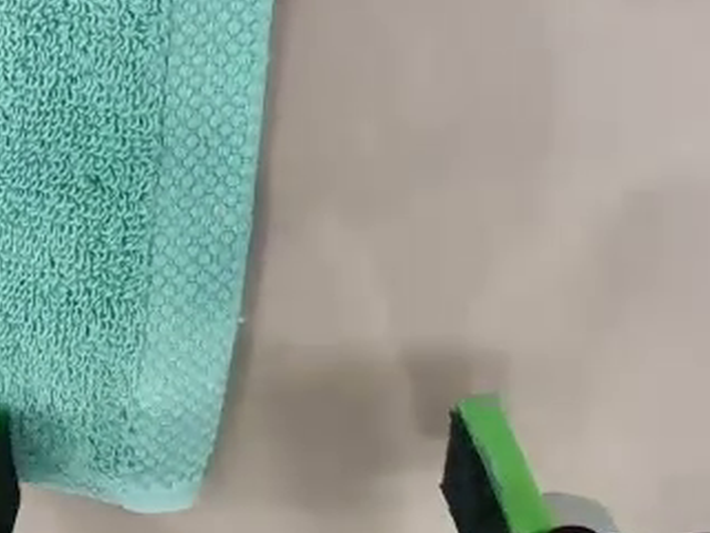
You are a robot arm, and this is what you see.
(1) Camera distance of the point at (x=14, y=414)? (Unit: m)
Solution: 0.143 m
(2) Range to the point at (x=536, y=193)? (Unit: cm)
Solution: 14.2 cm
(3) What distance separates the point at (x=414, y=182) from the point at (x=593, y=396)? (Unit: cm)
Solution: 6.2 cm
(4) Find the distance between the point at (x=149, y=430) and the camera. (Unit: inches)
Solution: 5.8 in
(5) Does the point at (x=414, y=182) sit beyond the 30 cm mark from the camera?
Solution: nope
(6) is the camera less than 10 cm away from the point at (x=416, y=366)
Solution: nope
